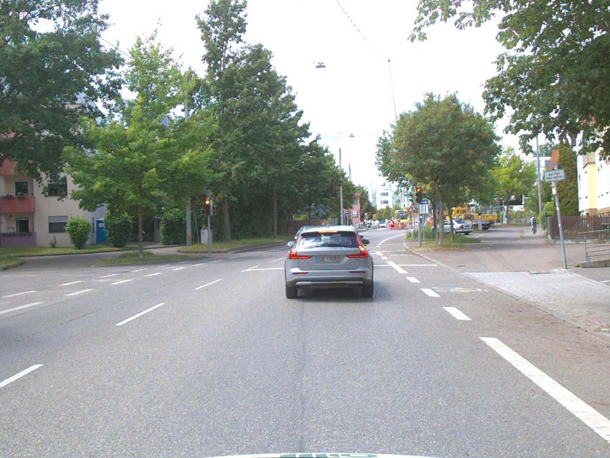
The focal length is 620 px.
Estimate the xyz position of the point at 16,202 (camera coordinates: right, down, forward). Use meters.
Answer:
(-21.90, -1.92, 46.43)

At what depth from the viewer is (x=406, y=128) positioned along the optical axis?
30618 millimetres

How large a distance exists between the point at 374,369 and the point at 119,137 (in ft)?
84.9

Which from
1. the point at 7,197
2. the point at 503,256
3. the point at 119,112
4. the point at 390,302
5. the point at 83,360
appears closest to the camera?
the point at 83,360

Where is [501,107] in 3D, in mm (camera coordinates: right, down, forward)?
(3855, -2274, 12120)

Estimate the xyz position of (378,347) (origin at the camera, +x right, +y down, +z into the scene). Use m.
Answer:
(0.93, 1.42, 7.82)

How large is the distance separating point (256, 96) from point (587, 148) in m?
32.1

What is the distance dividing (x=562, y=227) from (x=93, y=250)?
31.6 m

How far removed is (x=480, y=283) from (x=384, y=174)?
3369cm

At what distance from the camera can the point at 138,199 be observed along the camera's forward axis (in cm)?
3082

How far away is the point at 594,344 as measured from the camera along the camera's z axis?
8.34 metres

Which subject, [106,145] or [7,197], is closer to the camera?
[106,145]

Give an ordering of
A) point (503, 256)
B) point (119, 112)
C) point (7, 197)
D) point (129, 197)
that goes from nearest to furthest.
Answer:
1. point (503, 256)
2. point (129, 197)
3. point (119, 112)
4. point (7, 197)

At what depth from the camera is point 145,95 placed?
105 ft

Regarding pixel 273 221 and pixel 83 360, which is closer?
pixel 83 360

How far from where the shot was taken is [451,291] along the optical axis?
14.1 m

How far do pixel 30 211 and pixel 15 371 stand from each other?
43.6 metres

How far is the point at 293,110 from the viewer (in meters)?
56.6

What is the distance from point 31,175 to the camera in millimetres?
41579

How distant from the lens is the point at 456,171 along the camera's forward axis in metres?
30.0

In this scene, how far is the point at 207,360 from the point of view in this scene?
7.27m

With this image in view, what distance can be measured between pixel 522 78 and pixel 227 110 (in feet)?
123

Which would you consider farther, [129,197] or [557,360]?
[129,197]
